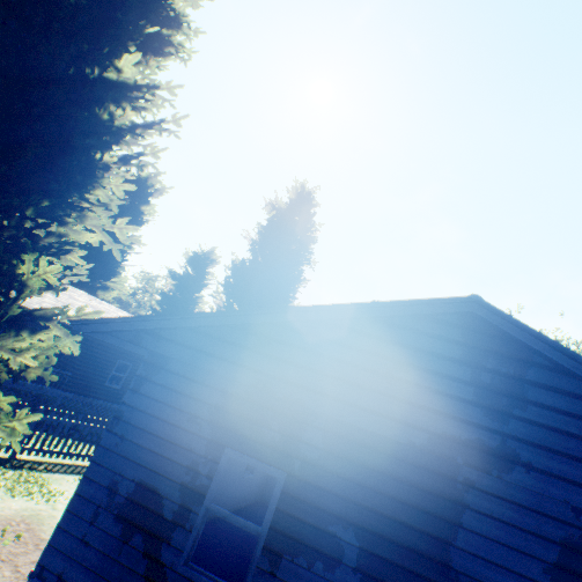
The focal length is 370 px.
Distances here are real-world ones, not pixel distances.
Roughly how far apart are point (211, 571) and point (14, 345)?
5.90 metres

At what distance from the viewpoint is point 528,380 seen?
17.3ft

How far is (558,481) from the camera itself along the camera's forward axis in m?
4.77

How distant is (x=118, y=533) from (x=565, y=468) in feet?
20.8

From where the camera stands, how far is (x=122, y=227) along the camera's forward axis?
9.66 meters

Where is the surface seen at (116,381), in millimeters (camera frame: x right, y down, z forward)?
(-15268, 7830, 35099)

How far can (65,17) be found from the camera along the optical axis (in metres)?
6.88

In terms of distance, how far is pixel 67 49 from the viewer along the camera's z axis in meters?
7.17

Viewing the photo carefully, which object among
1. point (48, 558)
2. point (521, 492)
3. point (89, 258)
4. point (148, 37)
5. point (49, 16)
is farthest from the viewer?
point (89, 258)

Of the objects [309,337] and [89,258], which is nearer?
[309,337]

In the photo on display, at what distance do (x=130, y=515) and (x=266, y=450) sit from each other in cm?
222

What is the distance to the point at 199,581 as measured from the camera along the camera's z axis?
5.45 metres

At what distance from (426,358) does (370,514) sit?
2281 millimetres

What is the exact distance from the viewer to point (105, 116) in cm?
743

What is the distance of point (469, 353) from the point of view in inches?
220

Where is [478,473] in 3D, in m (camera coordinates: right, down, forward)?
(2.56, 2.46, 5.03)

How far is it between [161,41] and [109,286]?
3083cm

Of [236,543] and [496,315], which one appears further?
[236,543]

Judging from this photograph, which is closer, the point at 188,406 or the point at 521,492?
the point at 521,492

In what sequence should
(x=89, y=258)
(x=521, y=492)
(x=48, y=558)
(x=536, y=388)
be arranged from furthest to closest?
1. (x=89, y=258)
2. (x=48, y=558)
3. (x=536, y=388)
4. (x=521, y=492)

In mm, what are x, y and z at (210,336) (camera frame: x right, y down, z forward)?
(-1397, 772, 6800)

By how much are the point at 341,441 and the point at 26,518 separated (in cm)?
880

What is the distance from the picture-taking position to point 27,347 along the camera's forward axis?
921cm
